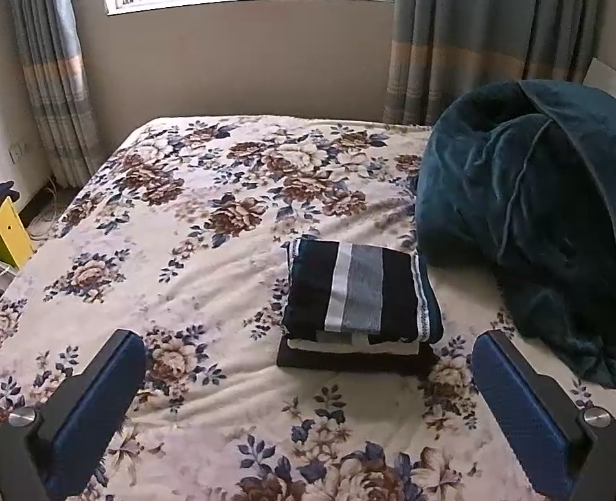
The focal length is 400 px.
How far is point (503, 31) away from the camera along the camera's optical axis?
1396 millimetres

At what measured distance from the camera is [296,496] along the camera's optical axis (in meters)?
0.609

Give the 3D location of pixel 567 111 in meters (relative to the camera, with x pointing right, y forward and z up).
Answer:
(0.727, 0.880, 0.370)

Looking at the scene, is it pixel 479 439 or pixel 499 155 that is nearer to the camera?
pixel 479 439

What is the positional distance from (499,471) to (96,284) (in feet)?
3.412

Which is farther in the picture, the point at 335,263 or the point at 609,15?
the point at 609,15

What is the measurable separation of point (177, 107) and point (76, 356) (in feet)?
4.749

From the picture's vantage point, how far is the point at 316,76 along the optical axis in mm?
1660

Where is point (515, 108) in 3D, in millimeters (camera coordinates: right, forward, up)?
(636, 1029, 420)

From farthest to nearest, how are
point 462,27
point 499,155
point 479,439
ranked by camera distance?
point 462,27, point 499,155, point 479,439

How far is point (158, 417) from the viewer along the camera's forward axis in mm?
700

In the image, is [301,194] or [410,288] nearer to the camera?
[410,288]

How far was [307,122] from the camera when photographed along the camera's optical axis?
1.499 m

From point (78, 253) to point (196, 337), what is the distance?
1.647 ft

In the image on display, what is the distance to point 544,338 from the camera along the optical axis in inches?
30.62

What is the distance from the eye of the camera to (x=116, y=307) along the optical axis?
35.21 inches

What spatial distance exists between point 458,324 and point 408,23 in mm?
1236

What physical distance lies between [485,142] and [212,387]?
36.42 inches

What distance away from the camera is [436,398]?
0.741 m

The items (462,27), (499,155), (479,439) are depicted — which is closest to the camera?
(479,439)

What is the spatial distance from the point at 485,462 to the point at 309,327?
44.3cm

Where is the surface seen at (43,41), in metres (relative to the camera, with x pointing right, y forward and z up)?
(-1.404, 1.521, 1.059)

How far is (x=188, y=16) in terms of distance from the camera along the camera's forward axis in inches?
60.23
